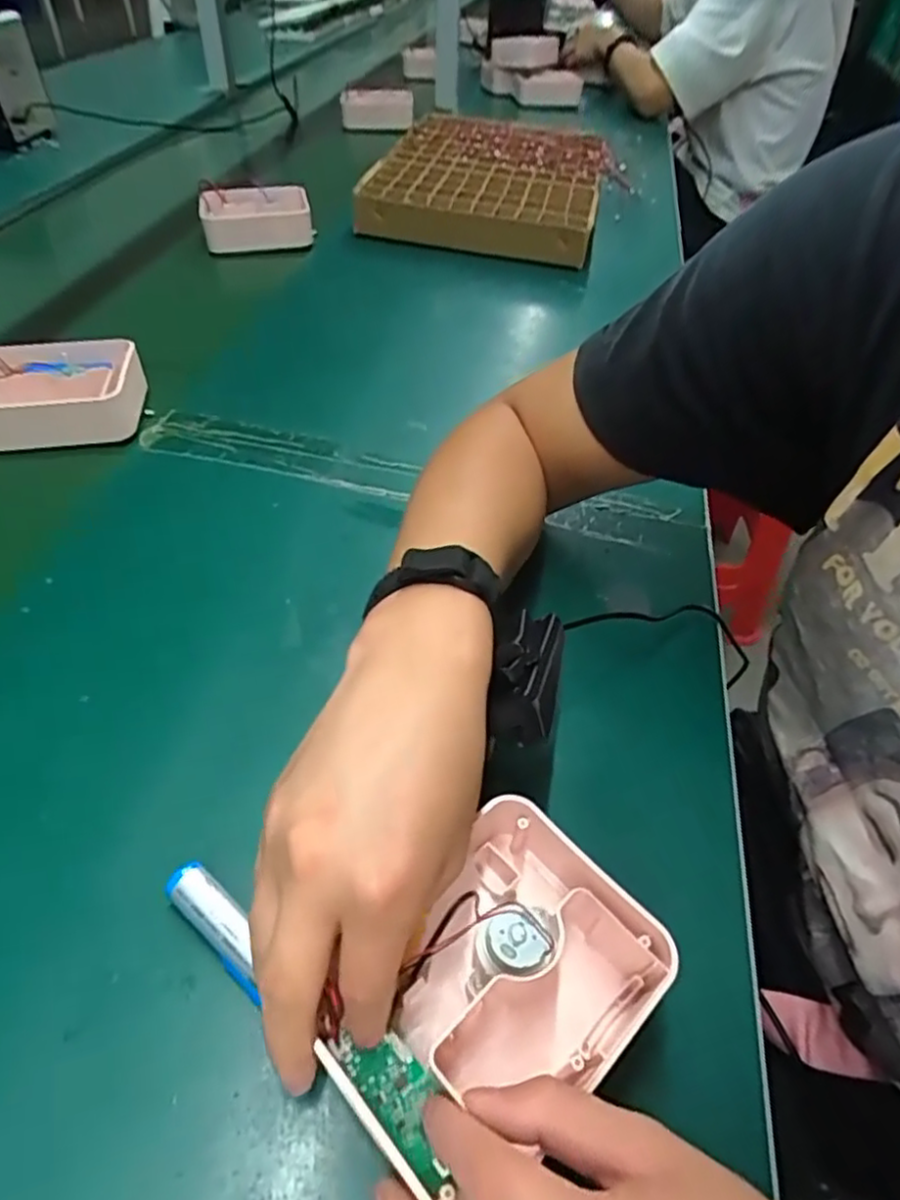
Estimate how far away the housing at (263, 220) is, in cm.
86.2
